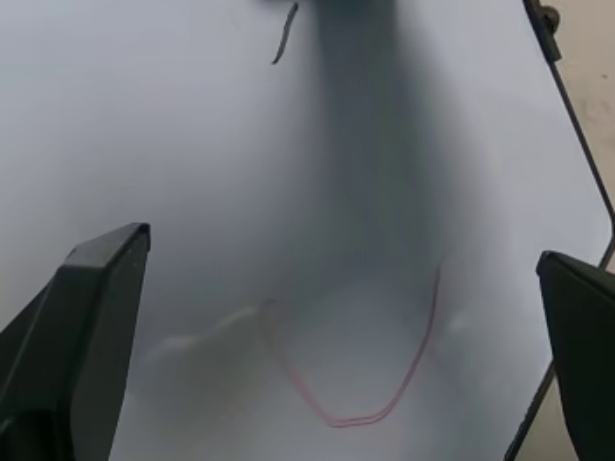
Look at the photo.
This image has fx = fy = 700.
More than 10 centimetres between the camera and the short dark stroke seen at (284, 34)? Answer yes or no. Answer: Yes.
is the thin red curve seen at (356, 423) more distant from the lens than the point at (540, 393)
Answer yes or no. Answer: No.
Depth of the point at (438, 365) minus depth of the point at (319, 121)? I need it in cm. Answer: Roughly 3.1 centimetres.
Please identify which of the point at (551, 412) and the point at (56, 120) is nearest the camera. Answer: The point at (56, 120).
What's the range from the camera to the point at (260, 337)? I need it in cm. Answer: Roughly 16.5 centimetres.
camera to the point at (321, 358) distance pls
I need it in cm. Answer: Roughly 18.0 centimetres.
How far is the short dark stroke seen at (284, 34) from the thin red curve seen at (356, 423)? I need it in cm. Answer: Roughly 10.4 centimetres.
